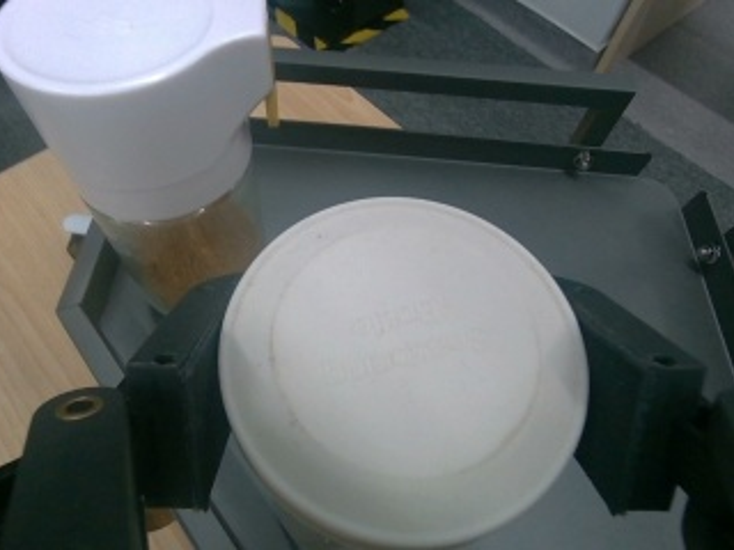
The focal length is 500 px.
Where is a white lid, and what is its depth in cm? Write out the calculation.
Pixel: (402, 363)
Edges: (221, 373), (586, 373)
Span in pixels = 586 − 221 = 365 px
Physical span ≈ 5.7 cm
Distance from the camera = focal length × physical span ÷ span in pixels = 500 × 5.7 ÷ 365 = 7.8 cm
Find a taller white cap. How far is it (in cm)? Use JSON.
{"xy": [138, 74], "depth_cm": 11.6}
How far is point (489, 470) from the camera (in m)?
0.07
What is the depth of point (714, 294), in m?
0.25
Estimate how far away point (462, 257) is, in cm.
8.8
